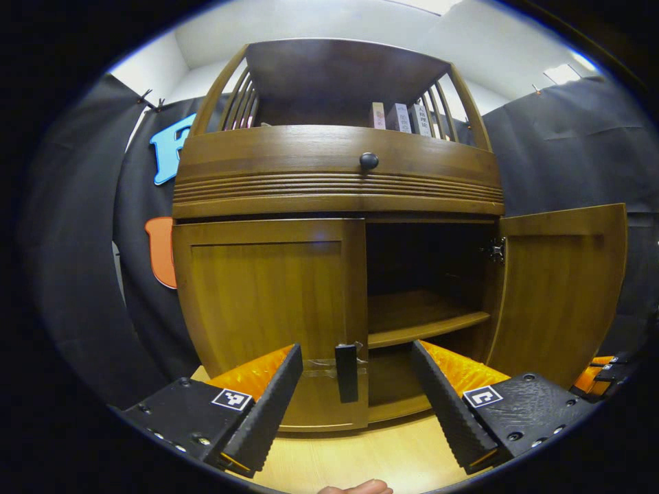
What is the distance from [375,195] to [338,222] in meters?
0.067

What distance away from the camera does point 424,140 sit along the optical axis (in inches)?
11.53

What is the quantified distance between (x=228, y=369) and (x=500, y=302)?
0.475m

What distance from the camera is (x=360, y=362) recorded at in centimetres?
29.2

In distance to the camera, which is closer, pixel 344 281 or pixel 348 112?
pixel 344 281

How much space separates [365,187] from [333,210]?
5.7cm

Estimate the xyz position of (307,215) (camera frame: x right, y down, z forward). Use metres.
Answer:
(-0.028, -0.046, 0.275)

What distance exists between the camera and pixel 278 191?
0.265 metres

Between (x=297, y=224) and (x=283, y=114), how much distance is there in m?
0.656

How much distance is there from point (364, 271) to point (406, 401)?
16.26 inches

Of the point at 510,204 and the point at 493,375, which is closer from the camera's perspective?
the point at 493,375

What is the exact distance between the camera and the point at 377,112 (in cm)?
52.1

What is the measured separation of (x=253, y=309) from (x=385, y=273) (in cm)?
41.6

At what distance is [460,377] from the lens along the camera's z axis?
0.256ft

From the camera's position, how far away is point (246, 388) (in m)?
0.082

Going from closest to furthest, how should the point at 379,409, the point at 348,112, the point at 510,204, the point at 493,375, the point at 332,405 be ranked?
the point at 493,375 → the point at 332,405 → the point at 379,409 → the point at 348,112 → the point at 510,204

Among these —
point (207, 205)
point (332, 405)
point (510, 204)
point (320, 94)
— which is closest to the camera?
point (207, 205)

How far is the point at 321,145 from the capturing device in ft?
0.892

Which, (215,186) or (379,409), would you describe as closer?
(215,186)

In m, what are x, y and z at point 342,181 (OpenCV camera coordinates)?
(0.015, -0.098, 0.276)

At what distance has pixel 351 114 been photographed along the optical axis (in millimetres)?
673

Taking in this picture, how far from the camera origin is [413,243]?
588 millimetres

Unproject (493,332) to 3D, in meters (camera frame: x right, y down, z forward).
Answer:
(0.302, 0.186, 0.298)
